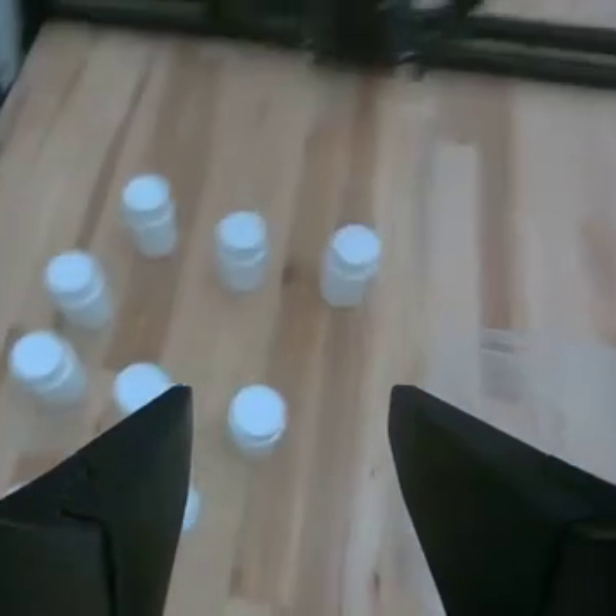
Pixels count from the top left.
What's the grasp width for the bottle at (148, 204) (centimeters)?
3.9 centimeters
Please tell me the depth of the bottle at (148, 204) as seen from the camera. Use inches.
17.6 inches
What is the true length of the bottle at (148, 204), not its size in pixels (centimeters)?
7.3 centimeters
